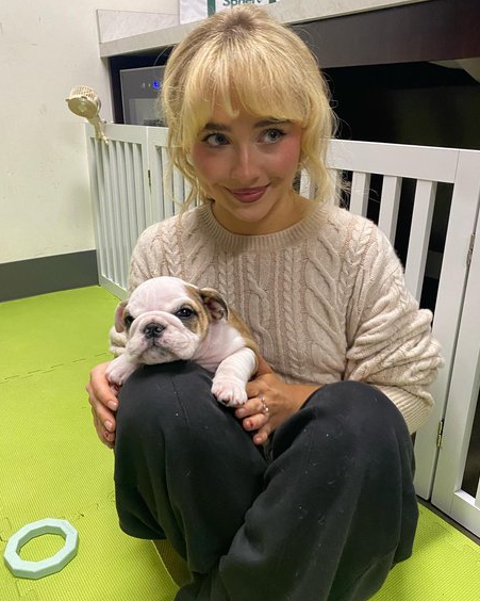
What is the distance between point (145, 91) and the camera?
6.27 feet

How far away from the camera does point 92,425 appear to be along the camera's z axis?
4.50 feet

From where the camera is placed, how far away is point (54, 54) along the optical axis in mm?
2056

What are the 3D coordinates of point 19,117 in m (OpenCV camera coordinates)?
(-0.84, -0.70, 2.04)

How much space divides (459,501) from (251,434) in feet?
1.88

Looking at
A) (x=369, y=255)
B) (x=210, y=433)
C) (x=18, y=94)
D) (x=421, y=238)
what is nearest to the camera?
(x=210, y=433)

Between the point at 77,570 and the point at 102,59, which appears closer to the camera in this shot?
the point at 77,570

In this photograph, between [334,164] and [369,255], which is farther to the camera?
[334,164]

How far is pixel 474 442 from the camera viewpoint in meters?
1.31

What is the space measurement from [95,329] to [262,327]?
119cm

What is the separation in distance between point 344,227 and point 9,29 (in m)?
1.72

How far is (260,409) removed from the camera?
0.73 metres

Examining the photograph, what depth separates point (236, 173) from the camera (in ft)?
2.58

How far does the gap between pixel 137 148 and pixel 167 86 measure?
1.07 m

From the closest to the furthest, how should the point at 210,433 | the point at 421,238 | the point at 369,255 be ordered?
the point at 210,433 → the point at 369,255 → the point at 421,238

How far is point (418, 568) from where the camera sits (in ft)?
3.13

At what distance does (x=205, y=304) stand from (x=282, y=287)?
16cm

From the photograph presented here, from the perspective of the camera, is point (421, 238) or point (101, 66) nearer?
point (421, 238)

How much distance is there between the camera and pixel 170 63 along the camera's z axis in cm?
83

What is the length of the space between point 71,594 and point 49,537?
158mm

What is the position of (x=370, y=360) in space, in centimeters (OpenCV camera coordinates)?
(21, 10, 85)

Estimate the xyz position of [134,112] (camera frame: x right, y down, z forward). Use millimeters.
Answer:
(-402, -716, 2041)

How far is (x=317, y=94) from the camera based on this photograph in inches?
31.4
